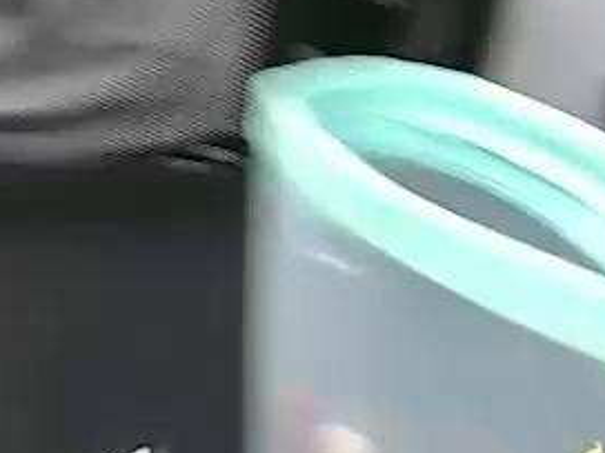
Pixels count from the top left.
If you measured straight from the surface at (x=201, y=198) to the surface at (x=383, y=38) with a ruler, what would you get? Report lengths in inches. 45.6 in
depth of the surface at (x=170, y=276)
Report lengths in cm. 47.2 cm
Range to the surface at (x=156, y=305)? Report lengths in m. 0.455 m
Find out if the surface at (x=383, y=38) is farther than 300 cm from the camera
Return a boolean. false
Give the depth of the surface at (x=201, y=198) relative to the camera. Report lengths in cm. 52.6 cm
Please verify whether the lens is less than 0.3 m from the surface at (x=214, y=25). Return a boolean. false
